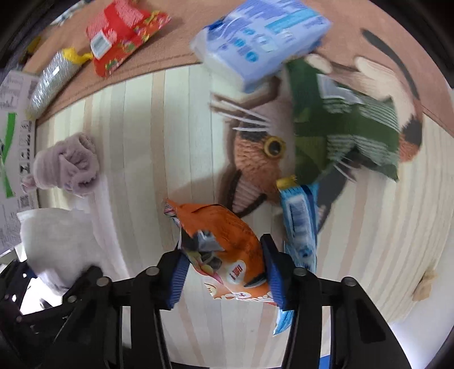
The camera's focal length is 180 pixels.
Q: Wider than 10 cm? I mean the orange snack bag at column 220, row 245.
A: No.
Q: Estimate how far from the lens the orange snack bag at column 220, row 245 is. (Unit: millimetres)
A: 97 mm.
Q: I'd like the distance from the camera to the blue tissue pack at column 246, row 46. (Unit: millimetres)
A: 81 mm.
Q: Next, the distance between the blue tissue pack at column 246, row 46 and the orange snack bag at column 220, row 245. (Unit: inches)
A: 4.9 in.
